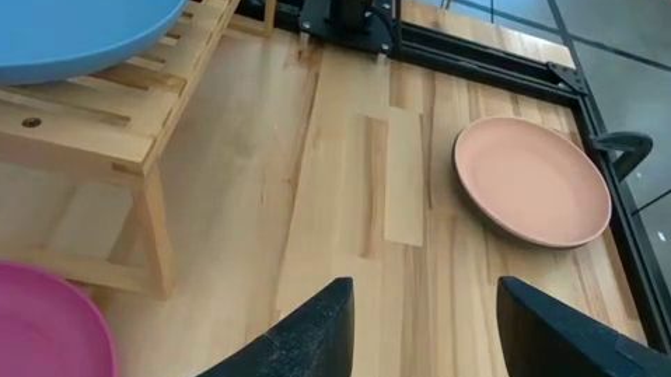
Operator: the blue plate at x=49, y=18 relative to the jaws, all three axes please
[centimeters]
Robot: Left 20.6 cm, up 7.1 cm and forward 18.7 cm.
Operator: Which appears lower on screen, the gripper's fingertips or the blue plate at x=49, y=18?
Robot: The gripper's fingertips.
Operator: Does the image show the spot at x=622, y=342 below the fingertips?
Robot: Yes.
